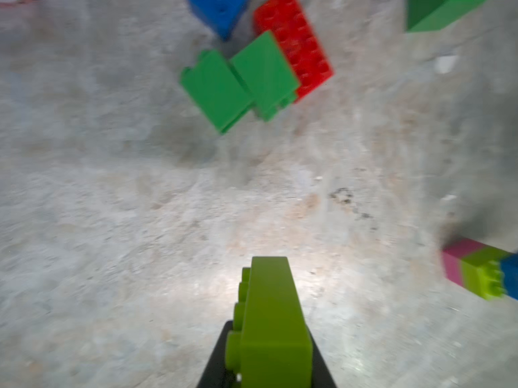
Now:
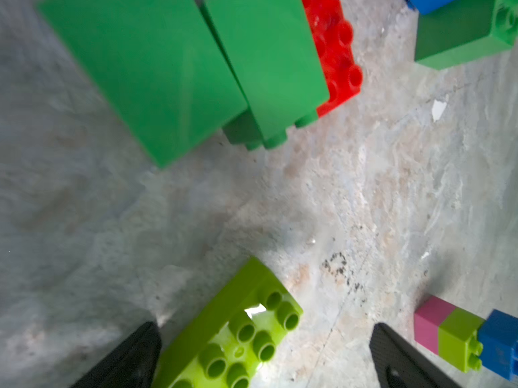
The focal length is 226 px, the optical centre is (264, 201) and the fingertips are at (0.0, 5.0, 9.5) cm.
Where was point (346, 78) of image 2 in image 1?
[317, 70]
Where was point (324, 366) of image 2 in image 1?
[339, 271]
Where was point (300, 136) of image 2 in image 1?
[303, 109]
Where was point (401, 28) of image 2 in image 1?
[386, 11]
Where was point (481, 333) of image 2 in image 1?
[504, 264]
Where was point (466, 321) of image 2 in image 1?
[488, 254]
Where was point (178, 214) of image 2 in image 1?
[233, 160]
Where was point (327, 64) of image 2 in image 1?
[303, 65]
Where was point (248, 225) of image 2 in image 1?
[272, 166]
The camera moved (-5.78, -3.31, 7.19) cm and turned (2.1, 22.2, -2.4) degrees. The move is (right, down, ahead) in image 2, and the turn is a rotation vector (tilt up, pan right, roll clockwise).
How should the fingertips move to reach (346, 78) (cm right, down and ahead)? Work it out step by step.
In image 1: (317, 70)
Lens distortion: small
With the camera's turn undone = (317, 70) rotated by (-2.1, -22.2, 2.4) degrees = (233, 84)
Parallax in x = 233 - 346 = -113 px
Pixels from centre = 233 - 264 = -31 px
Depth = (focal length * move right - pixels from centre * move ahead) / parallax = (226 * (-5.78) - (-31) * 7.19) / (-113) = (-1306.28 - (-222.89)) / (-113) = -1083.39 / (-113) = 9.6 cm
Right of the camera: about 3.5 cm
Down from the camera: about -4.9 cm
Offset = (right, down, depth) - fingertips = (3.5, -4.9, 9.6) - (0.0, 5.0, 9.5) = (3.5, -9.9, 0.1) cm
Between the fingers? no
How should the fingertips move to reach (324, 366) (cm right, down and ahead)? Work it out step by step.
In image 1: (339, 271)
Lens distortion: small
With the camera's turn undone = (339, 271) rotated by (-2.1, -22.2, 2.4) degrees = (246, 278)
Parallax in y = 278 - 366 = -88 px
Pixels from centre = 278 - 201 = 77 px
Depth = (focal length * move down - pixels from centre * move ahead) / parallax = (226 * (-3.31) - 77 * 7.19) / (-88) = (-748.06 - 553.63) / (-88) = -1301.69 / (-88) = 14.8 cm
Right of the camera: about 3.9 cm
Down from the camera: about 10.1 cm
Offset = (right, down, depth) - fingertips = (3.9, 10.1, 14.8) - (0.0, 5.0, 9.5) = (3.9, 5.1, 5.3) cm
Between the fingers? no
